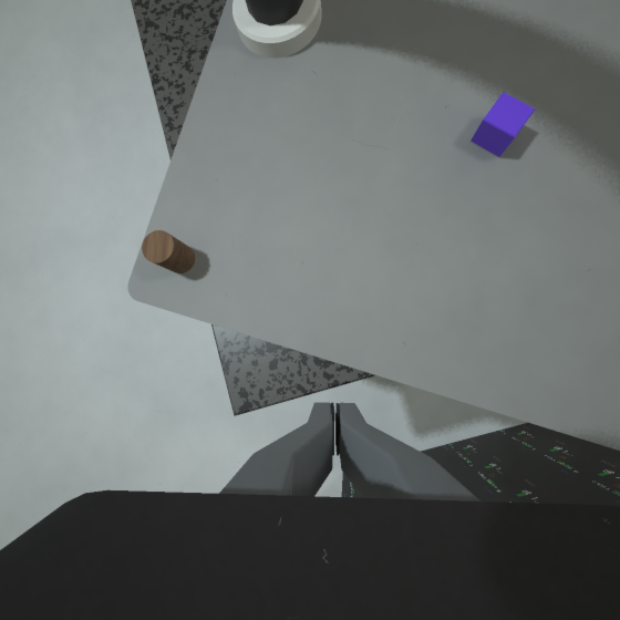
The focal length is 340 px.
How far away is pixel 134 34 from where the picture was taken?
1.330 m

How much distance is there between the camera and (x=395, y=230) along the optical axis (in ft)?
1.025

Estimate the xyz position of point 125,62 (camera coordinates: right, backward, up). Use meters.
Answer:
(-0.726, -1.320, 0.975)

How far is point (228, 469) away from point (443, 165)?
1090 millimetres

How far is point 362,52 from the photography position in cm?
33.7

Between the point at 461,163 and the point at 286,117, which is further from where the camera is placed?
the point at 286,117

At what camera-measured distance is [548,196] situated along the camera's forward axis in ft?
0.985

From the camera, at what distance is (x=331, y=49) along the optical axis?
0.342m

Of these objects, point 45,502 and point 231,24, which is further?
point 45,502

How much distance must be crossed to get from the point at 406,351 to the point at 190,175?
0.904ft

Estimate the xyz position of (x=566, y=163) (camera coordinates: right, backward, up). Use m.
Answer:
(0.231, -0.302, 0.132)

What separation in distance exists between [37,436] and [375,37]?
1.513m

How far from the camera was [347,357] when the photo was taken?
30.4 cm

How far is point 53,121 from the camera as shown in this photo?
132.7 centimetres

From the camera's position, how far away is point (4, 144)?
1.341 m

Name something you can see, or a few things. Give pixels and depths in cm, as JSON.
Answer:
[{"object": "cube", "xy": [502, 124], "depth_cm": 28.2}, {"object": "cylinder", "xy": [167, 251], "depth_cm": 29.1}]

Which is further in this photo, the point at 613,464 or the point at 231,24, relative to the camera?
the point at 613,464

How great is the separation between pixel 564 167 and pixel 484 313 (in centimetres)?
15.2
